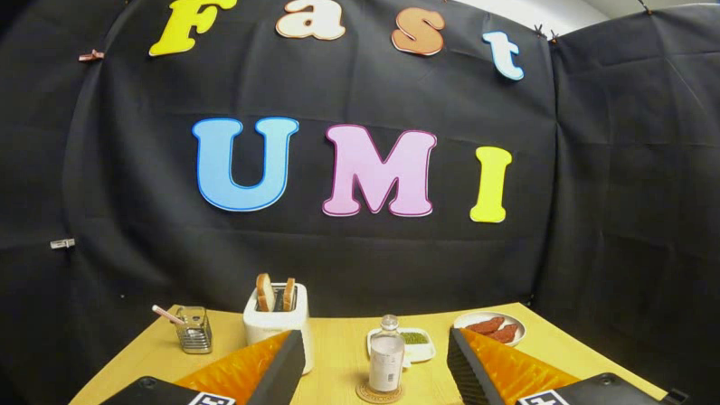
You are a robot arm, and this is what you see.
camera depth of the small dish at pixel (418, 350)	59.6 centimeters
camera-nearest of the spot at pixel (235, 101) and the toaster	the toaster
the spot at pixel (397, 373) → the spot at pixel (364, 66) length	96.5 centimeters
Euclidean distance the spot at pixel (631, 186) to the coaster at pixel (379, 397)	111.3 centimeters
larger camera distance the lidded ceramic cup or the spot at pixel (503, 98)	no lidded ceramic cup in view
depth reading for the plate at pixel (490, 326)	67.2 centimeters
